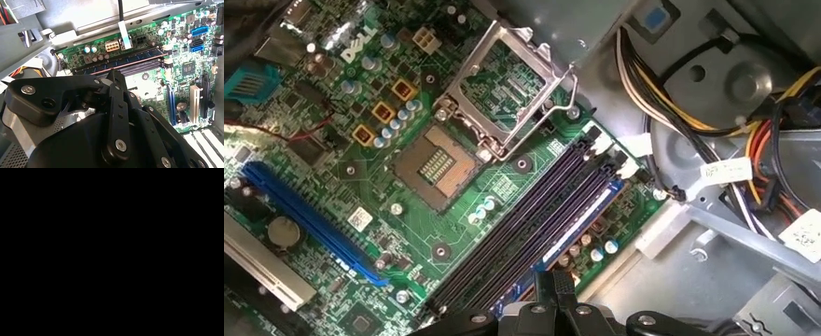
### is the spot at pixel (x=148, y=88) further away than 10 cm from cam
(yes/no)
yes

### is the ram @ (x=140, y=56) further away than 10 cm from cam
(yes/no)
yes

### is the motherboard @ (x=182, y=63) further away than 11 cm from cam
(yes/no)
yes

### is the spot at pixel (x=136, y=84) further away than 45 cm from cam
(yes/no)
no

